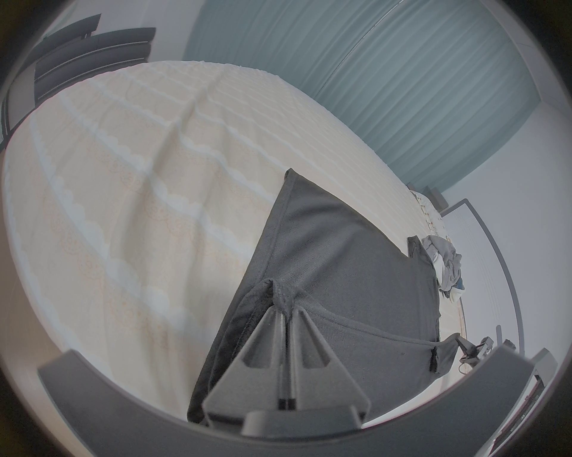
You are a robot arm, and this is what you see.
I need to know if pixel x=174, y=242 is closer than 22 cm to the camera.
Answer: yep
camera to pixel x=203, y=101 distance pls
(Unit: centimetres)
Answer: 22.0 cm
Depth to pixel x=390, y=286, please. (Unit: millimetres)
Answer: 214 mm
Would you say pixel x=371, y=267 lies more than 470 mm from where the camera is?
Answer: nope
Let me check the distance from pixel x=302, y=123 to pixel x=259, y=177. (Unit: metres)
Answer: 0.345 m
